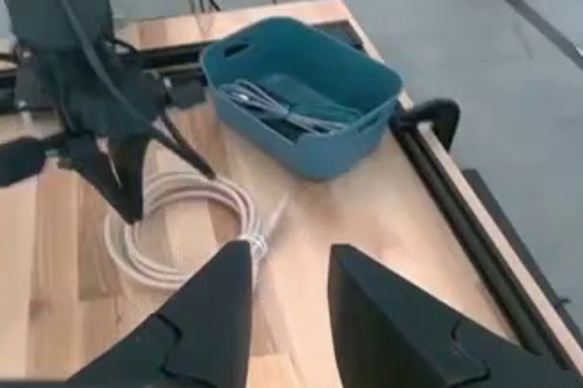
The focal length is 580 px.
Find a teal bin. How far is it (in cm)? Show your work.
Pixel: (277, 48)
Endpoints: (204, 50), (380, 138)
Apparent size = sqrt((380 - 204)^2 + (138 - 50)^2) = 197 px
Physical size: about 22.0 cm
Distance = focal length * physical size / apparent size = 580 * 22.0 / 197 = 64.8 cm
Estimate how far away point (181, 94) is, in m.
0.48
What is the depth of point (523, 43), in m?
2.41
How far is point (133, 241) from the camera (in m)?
0.56
